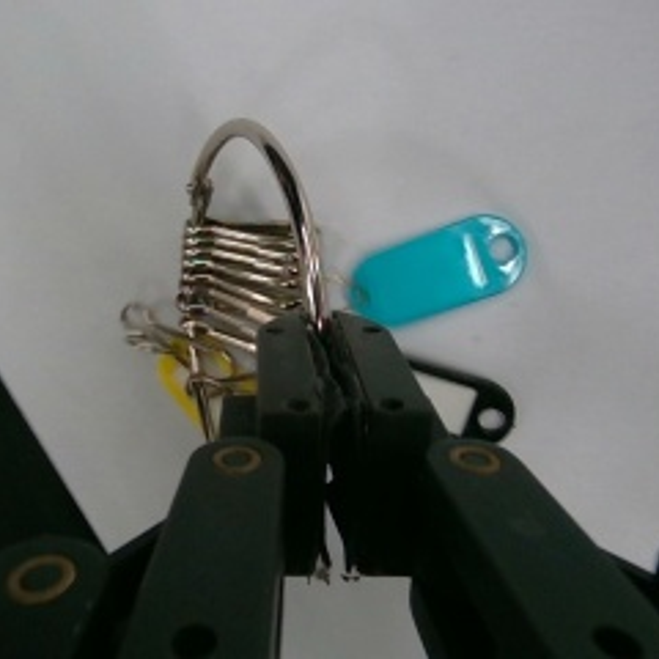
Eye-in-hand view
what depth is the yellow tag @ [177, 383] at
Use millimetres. 187mm
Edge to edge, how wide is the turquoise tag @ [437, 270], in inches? 0.8in
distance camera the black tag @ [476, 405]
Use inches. 6.6in
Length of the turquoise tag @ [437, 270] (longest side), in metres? 0.047m
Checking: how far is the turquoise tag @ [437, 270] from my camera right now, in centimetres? 15.7cm
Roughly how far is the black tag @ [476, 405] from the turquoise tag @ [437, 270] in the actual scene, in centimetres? 4.0cm
